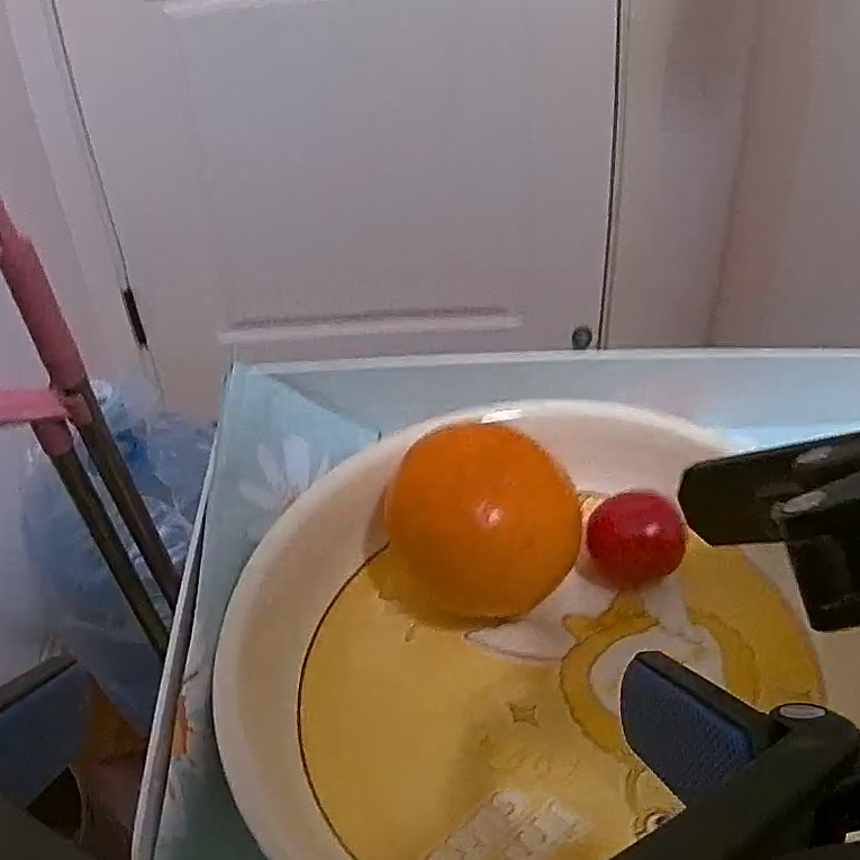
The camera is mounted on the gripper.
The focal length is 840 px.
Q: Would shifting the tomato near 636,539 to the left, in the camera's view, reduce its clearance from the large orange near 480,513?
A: yes
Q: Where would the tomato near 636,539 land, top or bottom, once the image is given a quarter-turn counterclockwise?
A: top
